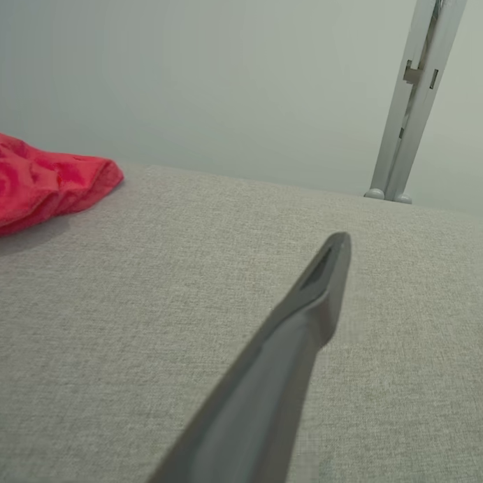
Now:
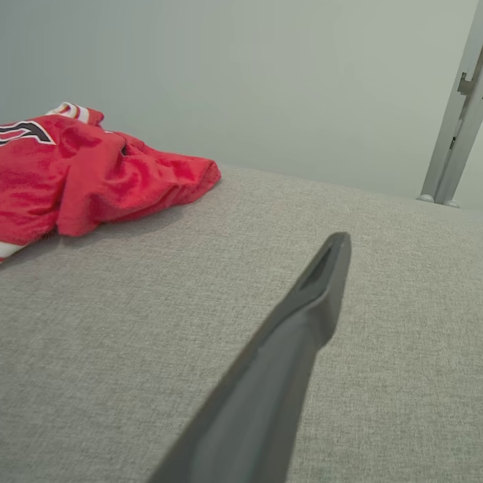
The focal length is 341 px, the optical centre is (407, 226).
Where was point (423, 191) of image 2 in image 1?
[373, 185]
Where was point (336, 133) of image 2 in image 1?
[274, 125]
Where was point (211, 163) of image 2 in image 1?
[107, 163]
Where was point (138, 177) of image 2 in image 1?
[5, 185]
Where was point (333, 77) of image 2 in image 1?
[267, 64]
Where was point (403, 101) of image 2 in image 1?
[346, 90]
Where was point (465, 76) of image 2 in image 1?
[411, 64]
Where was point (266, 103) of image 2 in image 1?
[192, 92]
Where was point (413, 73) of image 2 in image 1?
[355, 60]
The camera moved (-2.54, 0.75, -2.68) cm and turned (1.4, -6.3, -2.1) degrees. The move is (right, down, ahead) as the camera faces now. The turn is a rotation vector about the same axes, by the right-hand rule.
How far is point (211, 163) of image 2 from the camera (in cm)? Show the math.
Same point in image 1: (107, 163)
Lens distortion: too large to triangulate
Depth ≈ 33.7 cm
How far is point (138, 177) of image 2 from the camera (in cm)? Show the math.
Same point in image 1: (5, 185)
Lens distortion: too large to triangulate
Depth ≈ 25.9 cm
